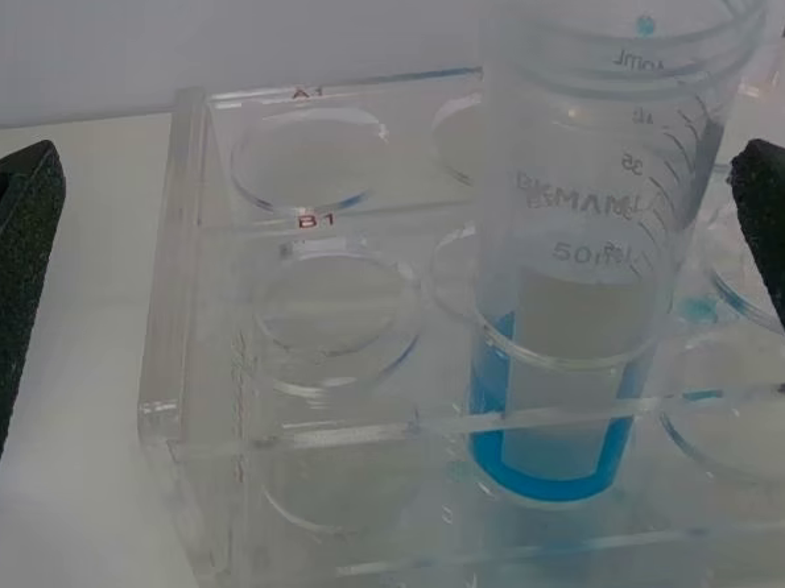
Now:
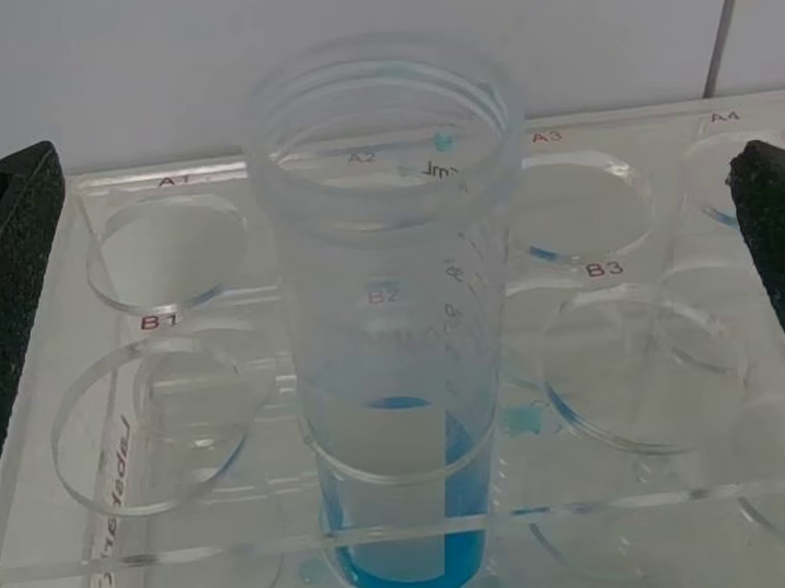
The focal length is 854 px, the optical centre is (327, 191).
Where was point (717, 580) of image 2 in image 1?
out of view
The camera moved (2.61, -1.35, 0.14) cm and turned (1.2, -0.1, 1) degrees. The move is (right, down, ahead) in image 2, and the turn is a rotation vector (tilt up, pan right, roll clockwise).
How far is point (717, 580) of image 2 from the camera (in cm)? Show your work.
Same point in image 1: out of view, so can't triangulate
Depth ≈ 16.2 cm
